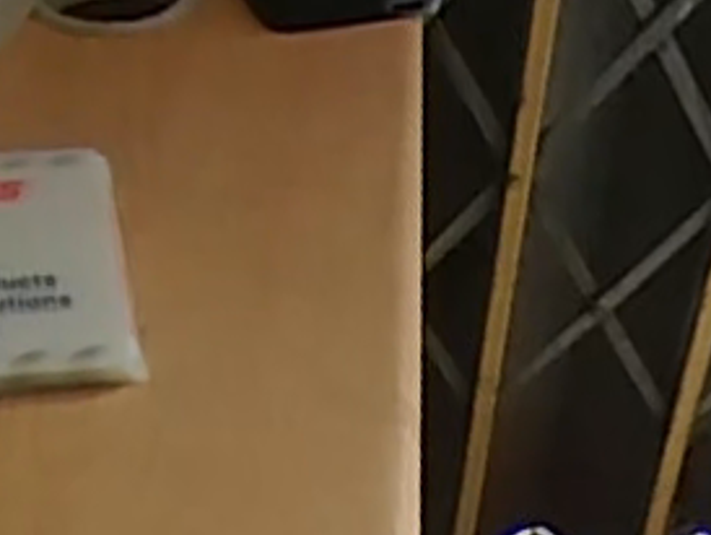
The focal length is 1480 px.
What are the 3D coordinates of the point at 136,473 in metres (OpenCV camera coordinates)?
(-0.055, 0.052, 0.368)

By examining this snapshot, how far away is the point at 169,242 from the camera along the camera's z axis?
17.71 inches

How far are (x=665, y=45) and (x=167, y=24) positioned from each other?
558 millimetres

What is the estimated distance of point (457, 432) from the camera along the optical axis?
122.6 cm

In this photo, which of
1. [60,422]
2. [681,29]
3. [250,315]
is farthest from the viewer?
[681,29]

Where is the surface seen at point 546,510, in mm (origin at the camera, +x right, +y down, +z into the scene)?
(174, 221, 1357)

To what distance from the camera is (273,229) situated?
1.520 feet

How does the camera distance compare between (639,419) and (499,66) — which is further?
(639,419)

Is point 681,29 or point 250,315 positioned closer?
point 250,315

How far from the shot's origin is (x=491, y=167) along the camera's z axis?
1108 mm

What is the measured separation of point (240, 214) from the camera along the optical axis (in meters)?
0.466

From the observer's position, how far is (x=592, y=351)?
119.7cm

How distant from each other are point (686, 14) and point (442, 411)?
368mm

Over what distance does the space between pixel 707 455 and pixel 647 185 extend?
29.3 cm

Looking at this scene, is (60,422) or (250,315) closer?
(60,422)

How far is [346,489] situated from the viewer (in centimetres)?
37.3

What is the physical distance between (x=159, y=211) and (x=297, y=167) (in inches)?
2.23

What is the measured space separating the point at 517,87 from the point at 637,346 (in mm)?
244

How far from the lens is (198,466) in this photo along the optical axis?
0.374 m

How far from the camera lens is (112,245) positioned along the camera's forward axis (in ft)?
1.440

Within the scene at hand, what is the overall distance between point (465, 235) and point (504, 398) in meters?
0.174

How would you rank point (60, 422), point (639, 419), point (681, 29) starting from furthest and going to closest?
point (639, 419)
point (681, 29)
point (60, 422)

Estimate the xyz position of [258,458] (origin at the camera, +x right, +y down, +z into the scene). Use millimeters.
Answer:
(-25, 49, 378)
